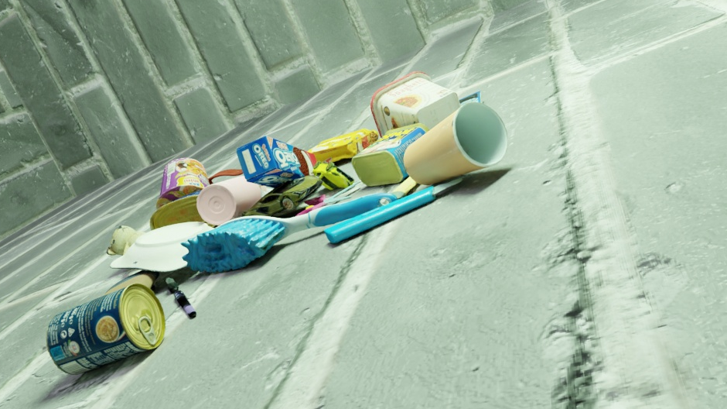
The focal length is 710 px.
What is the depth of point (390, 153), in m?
1.006
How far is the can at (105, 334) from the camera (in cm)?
80.0
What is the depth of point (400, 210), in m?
0.844
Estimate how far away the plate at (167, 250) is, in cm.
109.1
